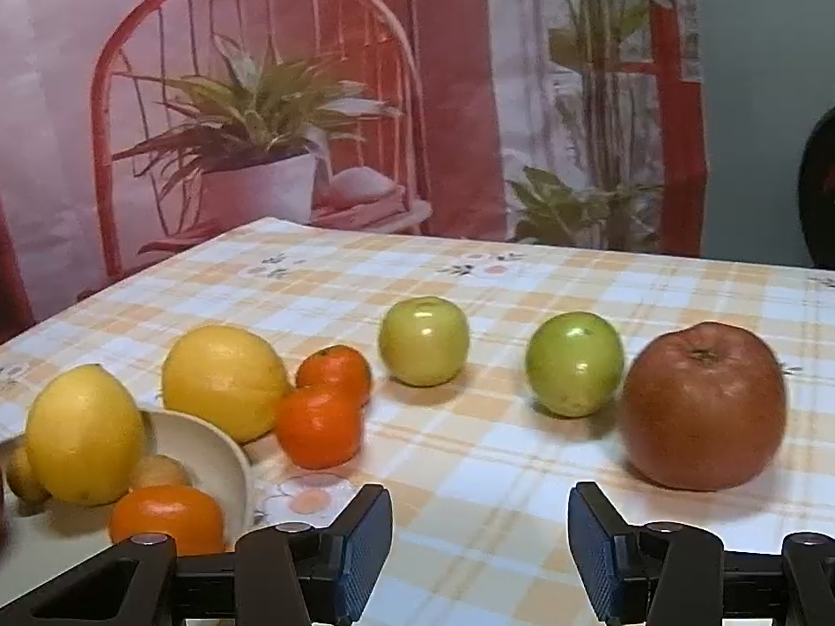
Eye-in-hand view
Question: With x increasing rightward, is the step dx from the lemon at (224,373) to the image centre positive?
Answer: Yes

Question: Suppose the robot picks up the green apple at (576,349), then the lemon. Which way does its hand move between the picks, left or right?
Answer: Left

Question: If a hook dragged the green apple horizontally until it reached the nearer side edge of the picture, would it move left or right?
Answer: Right

